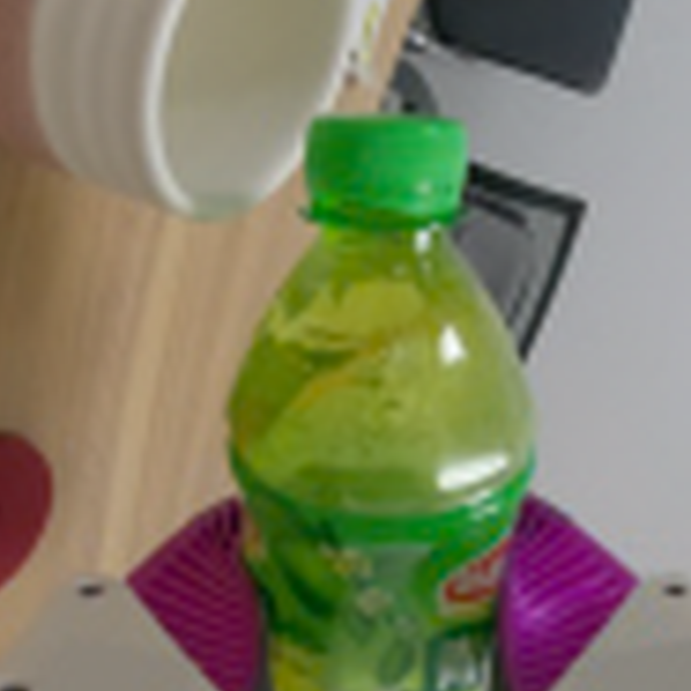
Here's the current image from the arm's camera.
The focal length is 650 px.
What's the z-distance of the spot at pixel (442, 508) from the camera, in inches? Close to 3.6 inches.
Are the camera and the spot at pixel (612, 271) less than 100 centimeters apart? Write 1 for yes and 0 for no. 0
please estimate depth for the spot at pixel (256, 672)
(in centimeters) 8.8 centimeters, roughly.
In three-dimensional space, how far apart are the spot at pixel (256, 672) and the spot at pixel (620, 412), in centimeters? Approximately 154.8 centimeters.
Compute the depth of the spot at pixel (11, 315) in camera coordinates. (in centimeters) Around 19.8 centimeters.
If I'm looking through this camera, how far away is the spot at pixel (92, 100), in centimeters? About 10.1 centimeters.
